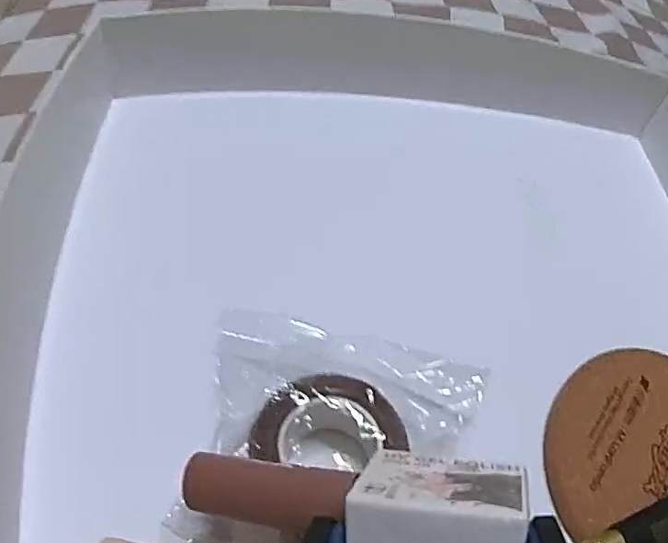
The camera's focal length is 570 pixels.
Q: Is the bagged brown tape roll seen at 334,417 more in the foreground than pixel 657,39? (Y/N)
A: Y
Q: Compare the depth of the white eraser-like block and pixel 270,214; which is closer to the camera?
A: the white eraser-like block
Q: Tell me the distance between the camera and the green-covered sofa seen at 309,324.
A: no green-covered sofa in this image
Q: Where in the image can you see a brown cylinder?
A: 270,492
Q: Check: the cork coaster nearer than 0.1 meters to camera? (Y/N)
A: N
